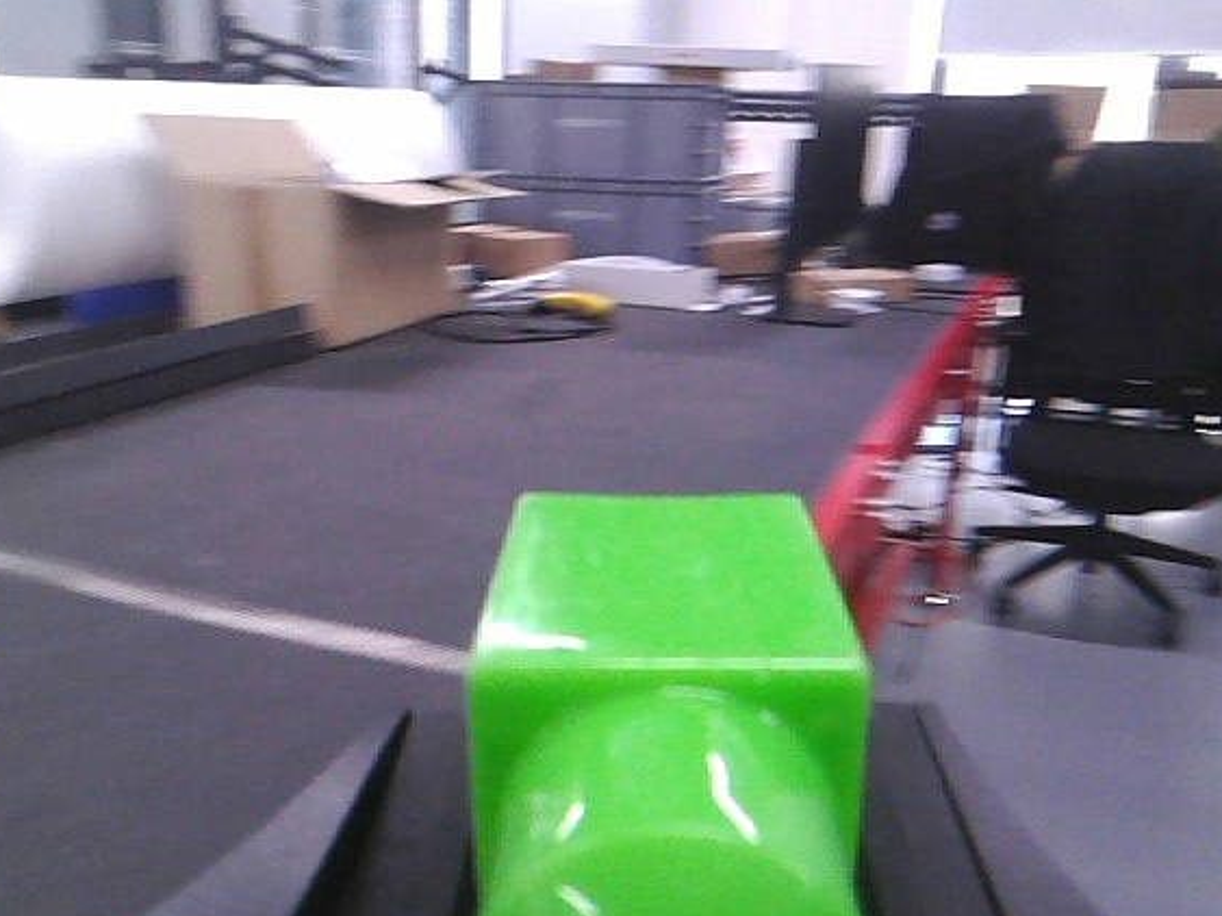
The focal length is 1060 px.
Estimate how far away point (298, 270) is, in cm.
153.3
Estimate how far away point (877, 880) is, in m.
0.088
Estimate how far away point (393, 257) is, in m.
1.691
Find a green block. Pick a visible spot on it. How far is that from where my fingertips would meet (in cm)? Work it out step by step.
Where the fingertips would meet: at (640, 737), depth ≈ 12.0 cm
Green block: at (669, 626), depth ≈ 9.6 cm
Ahead = object depth - fingertip depth = 9.6 - 12.0 = -2.4 cm
Right of the fingertips ≈ 0.3 cm
Down from the fingertips ≈ -1.6 cm
Distance = √(ahead² + right² + down²) = √((-2.4)² + 0.3² + (-1.6)²) = 2.9 cm
